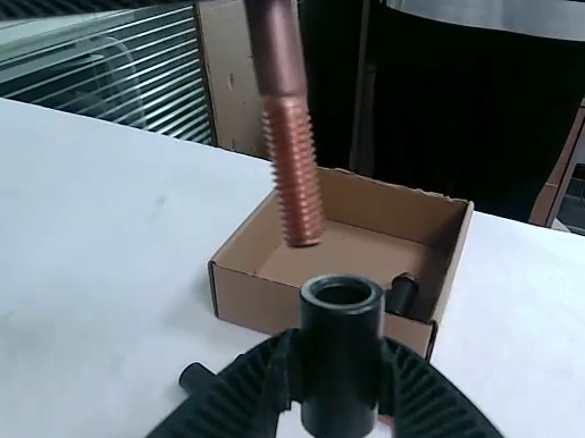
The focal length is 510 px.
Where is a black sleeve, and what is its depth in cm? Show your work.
Pixel: (342, 340)
Opposite edges: (291, 358), (382, 359)
Size in the image = √((382 − 291)² + (359 − 358)²) = 91 px
Actual size ≈ 2.3 cm
Depth = focal length × actual size ÷ size in the image = 510 × 2.3 ÷ 91 = 12.9 cm
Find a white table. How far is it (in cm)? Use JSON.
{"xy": [84, 284], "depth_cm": 38.0}
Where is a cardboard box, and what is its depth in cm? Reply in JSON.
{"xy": [266, 289], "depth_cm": 32.8}
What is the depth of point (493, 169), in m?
0.92
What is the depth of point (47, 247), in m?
0.41
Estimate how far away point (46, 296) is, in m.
0.37
